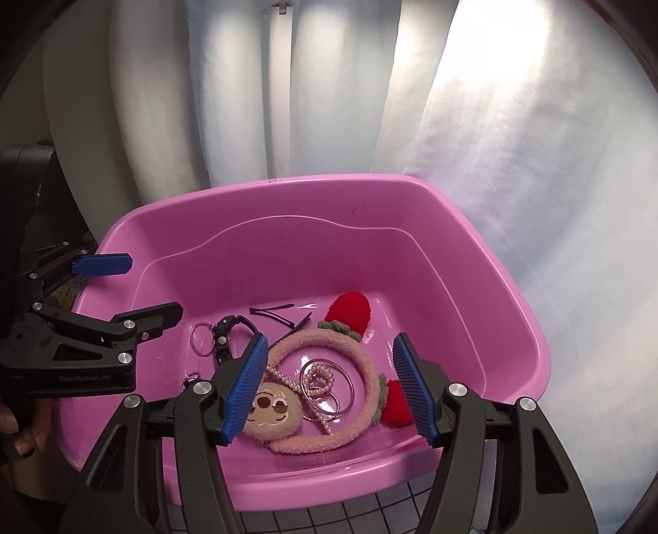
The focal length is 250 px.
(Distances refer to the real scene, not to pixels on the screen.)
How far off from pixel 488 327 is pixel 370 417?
0.15m

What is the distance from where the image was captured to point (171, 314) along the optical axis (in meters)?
0.15

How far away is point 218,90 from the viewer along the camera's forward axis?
0.23 m

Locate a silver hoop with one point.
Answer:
(202,339)

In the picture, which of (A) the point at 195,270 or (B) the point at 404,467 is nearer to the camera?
(B) the point at 404,467

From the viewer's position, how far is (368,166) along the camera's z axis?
0.39 meters

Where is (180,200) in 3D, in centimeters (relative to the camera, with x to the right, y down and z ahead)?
(-14.9, -7.9, 21.4)

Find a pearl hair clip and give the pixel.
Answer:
[319,380]

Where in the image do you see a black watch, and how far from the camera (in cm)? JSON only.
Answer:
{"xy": [224, 335], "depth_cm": 27.2}

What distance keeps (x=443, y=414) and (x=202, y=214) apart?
0.847ft

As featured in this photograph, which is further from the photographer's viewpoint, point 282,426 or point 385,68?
point 385,68

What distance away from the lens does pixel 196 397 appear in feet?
0.23

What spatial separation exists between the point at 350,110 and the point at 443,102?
18.1 cm

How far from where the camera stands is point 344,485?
0.273 ft

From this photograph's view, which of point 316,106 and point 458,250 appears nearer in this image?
point 458,250

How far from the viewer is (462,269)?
0.21m

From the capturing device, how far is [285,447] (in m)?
0.22

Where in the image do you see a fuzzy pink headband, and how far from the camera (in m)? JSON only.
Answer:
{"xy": [362, 362], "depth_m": 0.285}

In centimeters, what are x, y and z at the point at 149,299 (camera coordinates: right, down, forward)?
(-20.8, 2.3, 23.8)

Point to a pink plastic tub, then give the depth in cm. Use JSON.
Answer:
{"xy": [439, 253], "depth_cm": 24.5}

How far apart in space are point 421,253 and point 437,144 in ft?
0.40

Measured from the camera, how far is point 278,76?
0.25 metres
